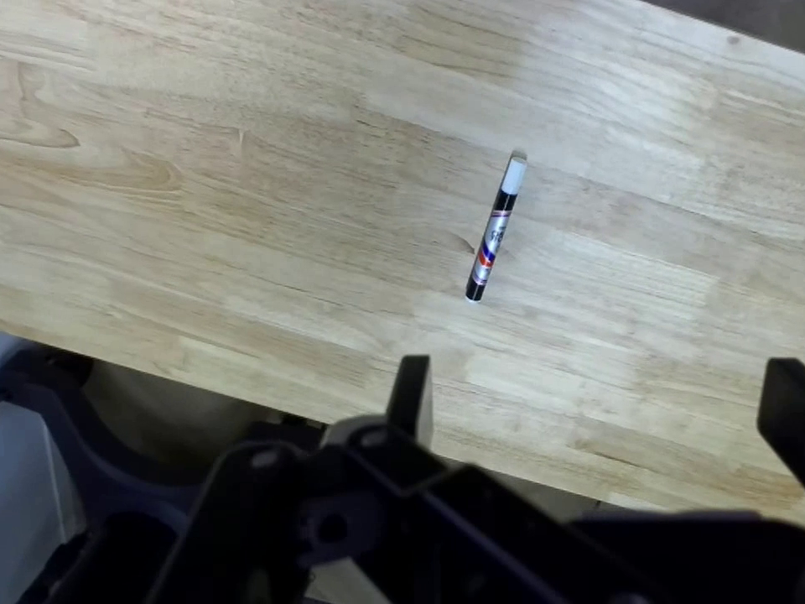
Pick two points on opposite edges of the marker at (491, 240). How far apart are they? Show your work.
True size: about 14.7 cm
Edge pixels: (471, 300), (522, 151)
Apparent size = sqrt((522 - 471)^2 + (300 - 151)^2) = 157 px
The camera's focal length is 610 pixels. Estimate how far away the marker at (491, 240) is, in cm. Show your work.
Depth = focal length * true size / apparent size = 610 * 14.7 / 157 = 57.1 cm
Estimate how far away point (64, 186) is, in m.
0.587
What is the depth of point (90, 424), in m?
1.434
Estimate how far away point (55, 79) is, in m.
0.531
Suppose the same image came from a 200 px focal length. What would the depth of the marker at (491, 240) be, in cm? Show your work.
Depth = focal length * true size / apparent size = 200 * 14.7 / 157 = 18.7 cm
